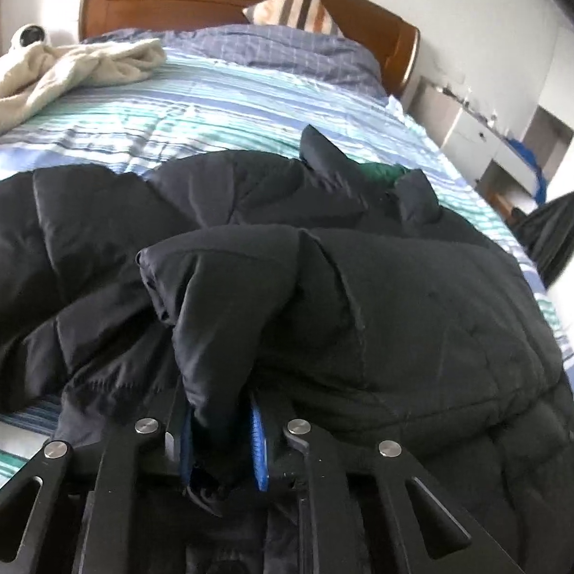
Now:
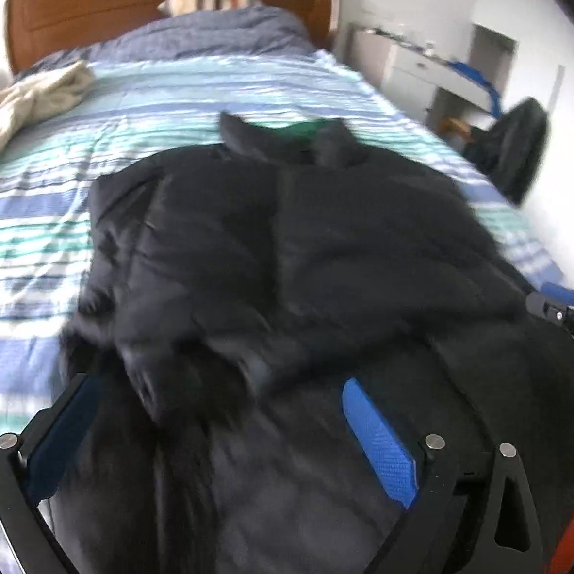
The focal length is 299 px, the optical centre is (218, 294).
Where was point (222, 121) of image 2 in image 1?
[307, 137]
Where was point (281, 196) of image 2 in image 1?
[387, 243]
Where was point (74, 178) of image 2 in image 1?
[127, 151]
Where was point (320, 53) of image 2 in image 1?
[390, 99]
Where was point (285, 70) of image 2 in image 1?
[356, 106]
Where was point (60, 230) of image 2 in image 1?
hidden
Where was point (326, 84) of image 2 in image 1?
[395, 131]
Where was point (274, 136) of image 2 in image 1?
[356, 169]
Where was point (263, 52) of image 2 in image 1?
[336, 83]
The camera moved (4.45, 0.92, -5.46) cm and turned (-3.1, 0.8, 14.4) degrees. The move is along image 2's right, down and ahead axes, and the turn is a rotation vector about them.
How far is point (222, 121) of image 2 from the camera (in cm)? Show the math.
Match in image 1: (307, 137)
Lens distortion: too large to triangulate
Depth ≈ 33.4 cm
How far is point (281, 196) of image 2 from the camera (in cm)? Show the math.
Match in image 1: (387, 243)
Lens distortion: too large to triangulate
Depth ≈ 22.2 cm
